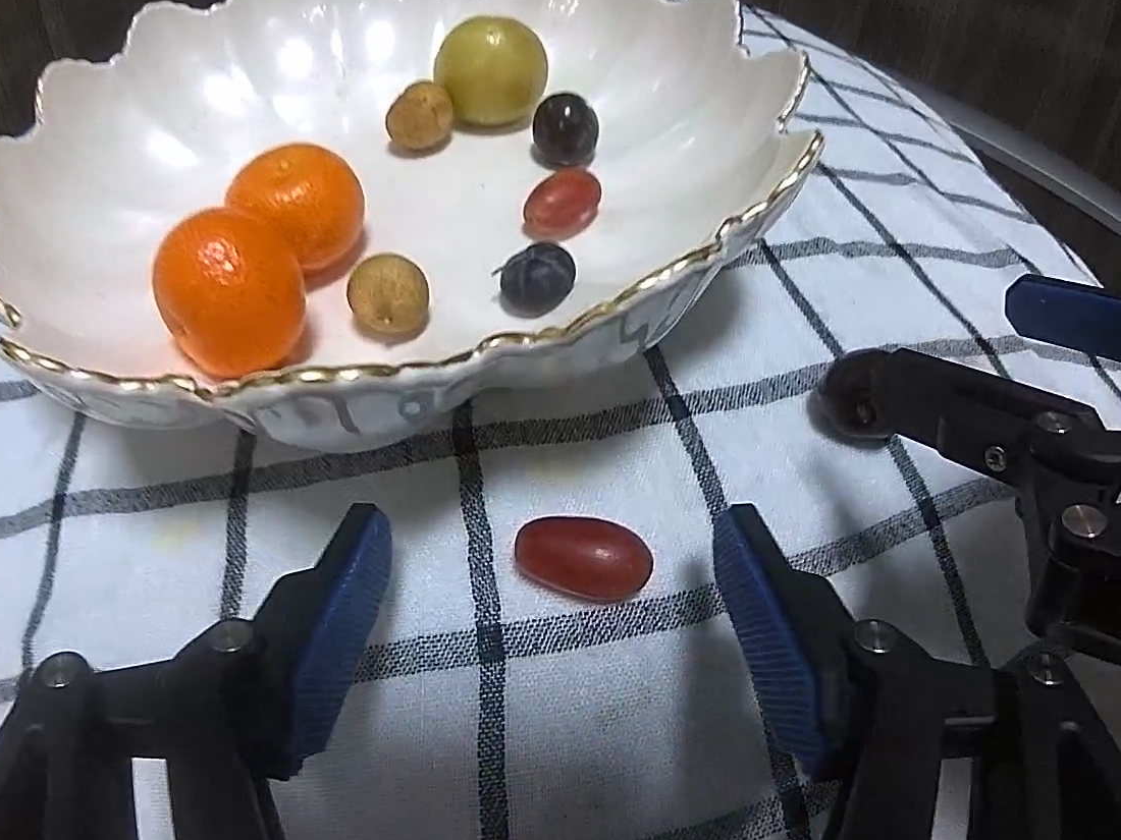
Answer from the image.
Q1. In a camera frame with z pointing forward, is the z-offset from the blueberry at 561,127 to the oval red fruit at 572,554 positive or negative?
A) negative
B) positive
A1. A) negative

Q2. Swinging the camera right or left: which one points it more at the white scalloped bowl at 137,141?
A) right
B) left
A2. B) left

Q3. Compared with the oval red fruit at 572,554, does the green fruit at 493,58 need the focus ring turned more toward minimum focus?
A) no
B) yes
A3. A) no

